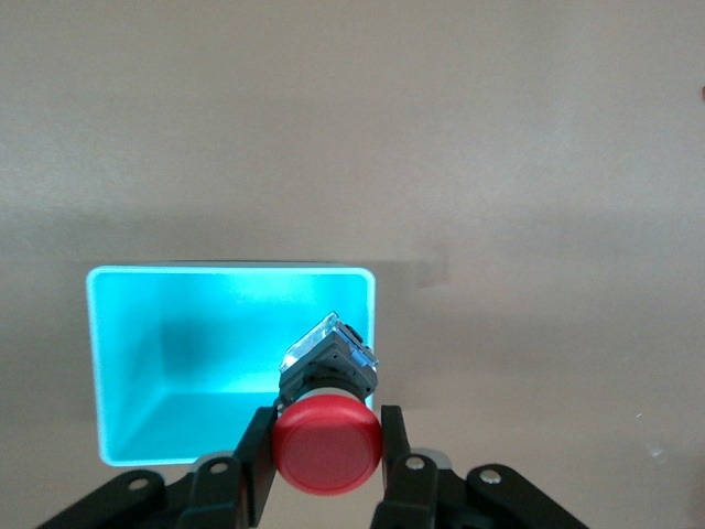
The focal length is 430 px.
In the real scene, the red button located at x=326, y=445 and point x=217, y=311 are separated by 0.171 meters, point to point.
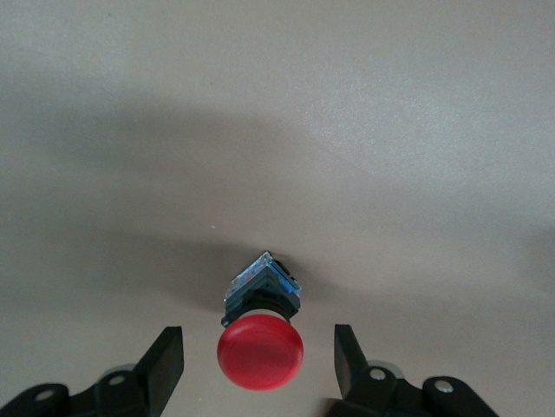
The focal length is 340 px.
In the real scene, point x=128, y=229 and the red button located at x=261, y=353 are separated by 0.117 meters, point to point.
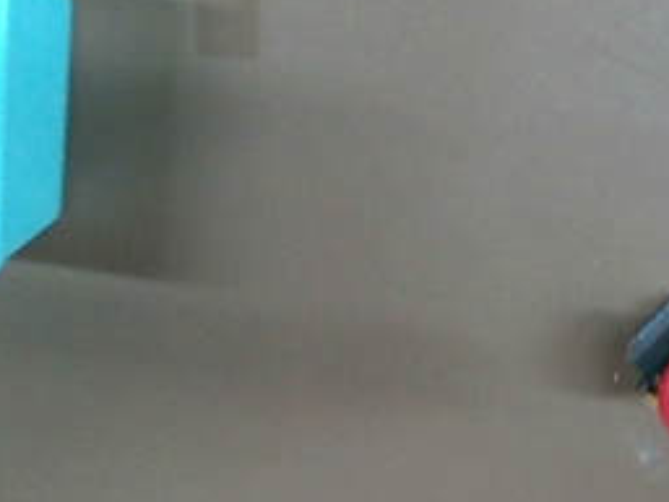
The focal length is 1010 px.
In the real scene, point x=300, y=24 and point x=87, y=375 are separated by 0.169 meters, point to point.
